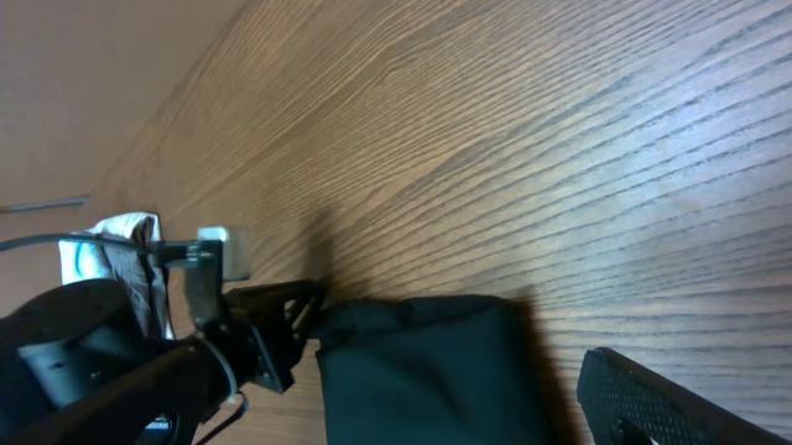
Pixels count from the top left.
in gripper-cam coordinates, is the dark cloth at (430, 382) an up move or a down move? Return JSON.
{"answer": "down"}
Find the left/right offset of the dark cloth relative to the tips of the gripper. Measure in meters. Return JSON. Use signs: + is right.
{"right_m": 0.025}
What distance along the pointing axis separates the jaws from the dark cloth, in meters? Return JSON.
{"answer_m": 0.129}
